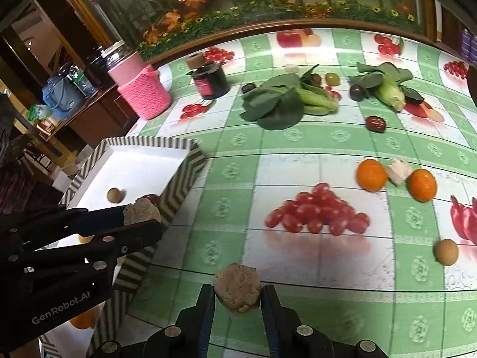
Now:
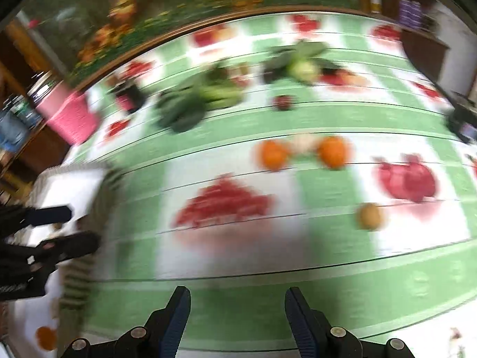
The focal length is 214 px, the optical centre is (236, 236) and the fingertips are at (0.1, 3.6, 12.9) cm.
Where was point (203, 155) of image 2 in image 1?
[297, 158]
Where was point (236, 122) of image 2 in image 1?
[330, 133]
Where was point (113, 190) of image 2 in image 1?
[196, 172]
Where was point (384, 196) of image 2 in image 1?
[456, 235]
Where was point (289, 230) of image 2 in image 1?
[376, 251]
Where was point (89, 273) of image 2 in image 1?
[153, 256]
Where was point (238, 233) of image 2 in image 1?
[330, 246]
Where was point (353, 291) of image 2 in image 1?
[420, 318]
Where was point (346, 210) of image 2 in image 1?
[425, 242]
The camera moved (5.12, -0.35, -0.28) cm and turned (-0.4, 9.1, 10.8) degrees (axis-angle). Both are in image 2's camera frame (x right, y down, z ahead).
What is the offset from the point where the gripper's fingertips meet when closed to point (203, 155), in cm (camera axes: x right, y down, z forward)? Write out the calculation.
In image 1: (297, 158)
Lens distortion: too large to triangulate
Depth by eye ~ 22.3 cm
Right of the camera ~ -3.6 cm
Down from the camera ~ -8.9 cm
From the fingertips = (right, down, depth) - fingertips = (-3.6, -8.9, 22.3) - (0.1, 3.6, 12.9) = (-3.7, -12.5, 9.4) cm
Would the fingertips close on that exact spot? no
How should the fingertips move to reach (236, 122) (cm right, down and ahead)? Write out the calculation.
In image 1: (330, 133)
Lens distortion: too large to triangulate
Depth by eye ~ 23.2 cm
Right of the camera ~ 0.0 cm
Down from the camera ~ -13.6 cm
From the fingertips = (right, down, depth) - fingertips = (0.0, -13.6, 23.2) - (0.1, 3.6, 12.9) = (-0.1, -17.2, 10.3) cm
Would the fingertips close on that exact spot? no
